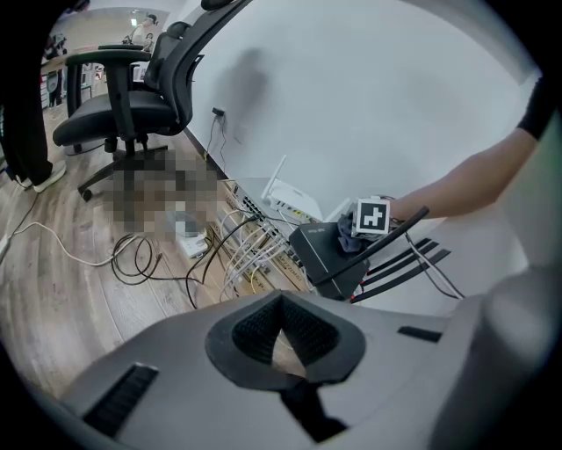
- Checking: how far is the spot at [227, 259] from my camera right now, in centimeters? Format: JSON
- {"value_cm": 44.2}
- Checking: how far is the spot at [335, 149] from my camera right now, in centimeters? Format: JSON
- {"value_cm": 40.8}
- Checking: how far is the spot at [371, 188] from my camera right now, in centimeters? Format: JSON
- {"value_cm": 38.4}
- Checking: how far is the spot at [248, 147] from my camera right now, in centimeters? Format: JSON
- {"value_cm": 61.2}
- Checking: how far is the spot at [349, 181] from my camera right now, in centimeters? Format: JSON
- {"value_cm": 41.9}
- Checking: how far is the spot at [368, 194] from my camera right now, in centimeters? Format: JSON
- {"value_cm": 39.7}
